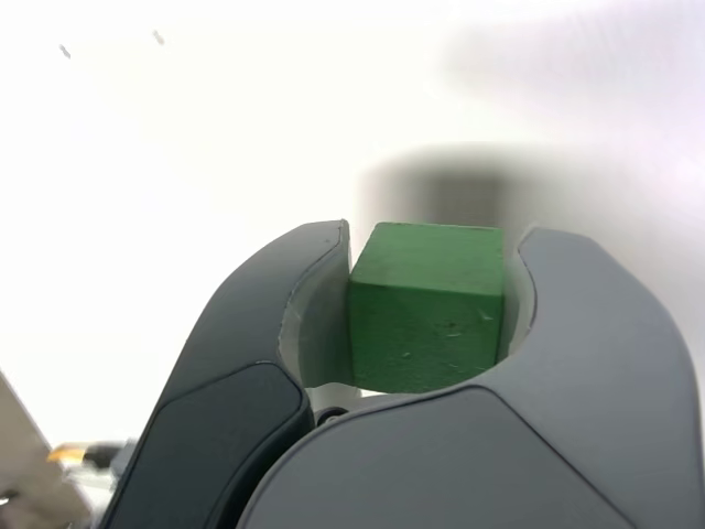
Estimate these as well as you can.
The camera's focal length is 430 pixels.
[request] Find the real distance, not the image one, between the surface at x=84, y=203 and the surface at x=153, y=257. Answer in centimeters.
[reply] About 5.5 cm apart.
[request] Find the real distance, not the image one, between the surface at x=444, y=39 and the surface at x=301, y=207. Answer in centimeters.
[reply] About 11.4 cm apart.
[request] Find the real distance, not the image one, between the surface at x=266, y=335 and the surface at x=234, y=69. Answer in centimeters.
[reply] About 18.2 cm apart.
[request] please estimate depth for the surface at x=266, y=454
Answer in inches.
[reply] About 2.4 in.
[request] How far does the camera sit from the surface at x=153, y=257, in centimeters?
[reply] Estimated at 29.0 cm.
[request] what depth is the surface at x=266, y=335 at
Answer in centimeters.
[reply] Its depth is about 7.9 cm.
